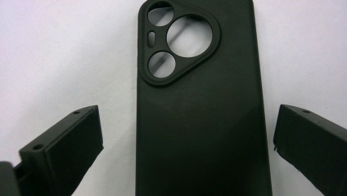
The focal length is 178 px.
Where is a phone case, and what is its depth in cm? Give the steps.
Pixel: (201, 122)
Edge pixels: (137, 97), (262, 97)
Size in the image = 262 - 137 = 125 px
True size: about 7.9 cm
Depth = focal length * true size / size in the image = 178 * 7.9 / 125 = 11.2 cm
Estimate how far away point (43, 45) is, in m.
0.142
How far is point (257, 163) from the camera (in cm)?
10.3
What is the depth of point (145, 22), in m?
0.125
